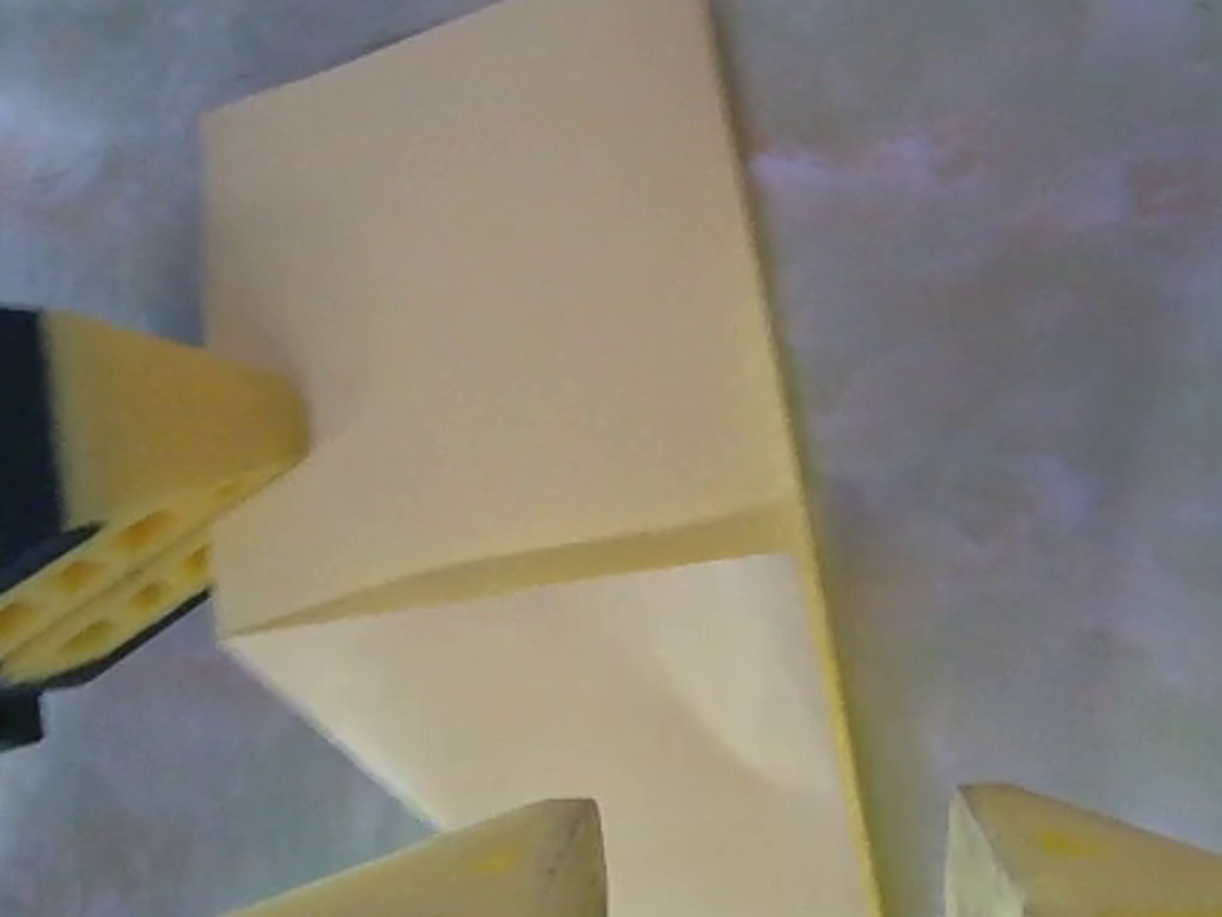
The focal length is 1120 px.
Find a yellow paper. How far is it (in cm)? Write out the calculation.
Pixel: (524, 579)
Endpoints: (223, 624), (803, 518)
Size in pixels = √((803 − 223)² + (624 − 518)²) = 590 px
True size ≈ 9.9 cm
Distance from the camera = focal length × true size ÷ size in pixels = 1120 × 9.9 ÷ 590 = 18.8 cm
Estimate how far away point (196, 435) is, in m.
0.175
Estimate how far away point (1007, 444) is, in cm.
15.8
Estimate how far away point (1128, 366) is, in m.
0.149
